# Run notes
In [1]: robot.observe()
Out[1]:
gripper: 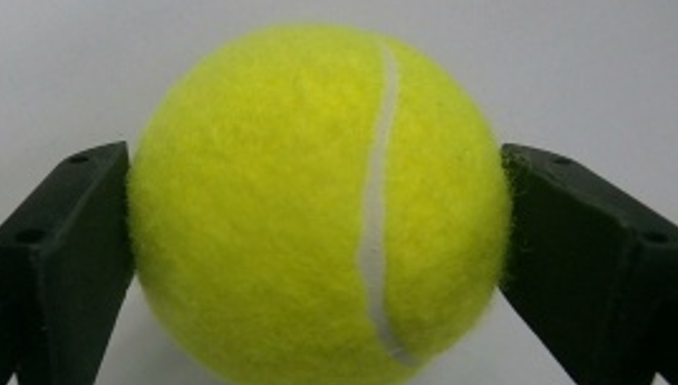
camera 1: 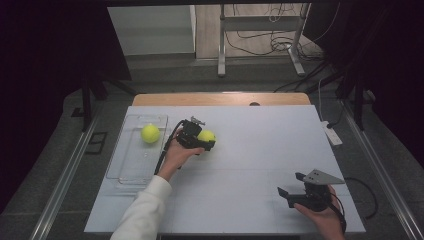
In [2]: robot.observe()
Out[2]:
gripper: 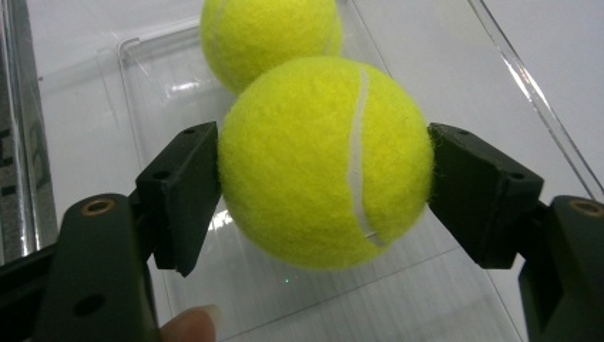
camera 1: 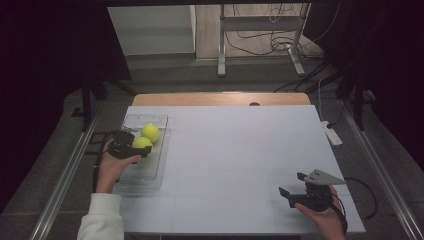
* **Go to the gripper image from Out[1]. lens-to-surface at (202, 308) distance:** 8.9 cm
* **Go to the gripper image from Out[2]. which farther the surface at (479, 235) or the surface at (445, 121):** the surface at (445, 121)
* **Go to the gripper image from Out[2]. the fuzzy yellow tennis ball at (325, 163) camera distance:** 8.4 cm
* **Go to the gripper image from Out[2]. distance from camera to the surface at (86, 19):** 19.6 cm
